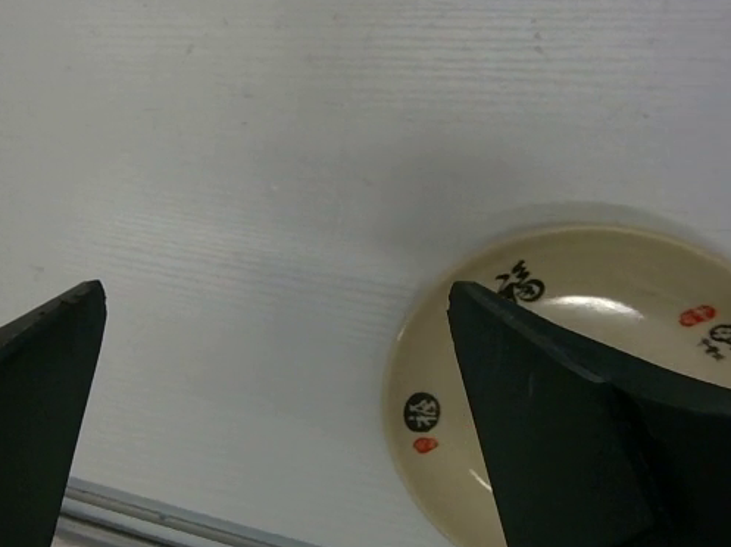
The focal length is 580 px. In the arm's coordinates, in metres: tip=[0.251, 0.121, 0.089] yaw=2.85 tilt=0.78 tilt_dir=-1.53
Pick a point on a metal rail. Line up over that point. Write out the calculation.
Metal rail: at (171, 521)
Going straight down, the gripper lands at: (351, 234)
Offset right in the picture ≈ -0.095 m
Offset up in the picture ≈ -0.155 m
Picture right, in the arm's axes = (cos(yaw), sin(yaw)) = (cos(2.85), sin(2.85)) = (-0.958, 0.287)
Picture up, in the arm's axes = (-sin(yaw), cos(yaw)) = (-0.287, -0.958)
Move = offset right * picture right + offset up * picture up = -0.095 * (-0.958, 0.287) + (-0.155) * (-0.287, -0.958) = (0.135, 0.121) m
New position = tip + move = (0.251, 0.121) + (0.135, 0.121) = (0.386, 0.242) m
Length of the move = sqrt(0.135^2 + 0.121^2) = 0.181 m
Lined up before moving (within 0.02 m)? 0.181 >= 0.02, so no
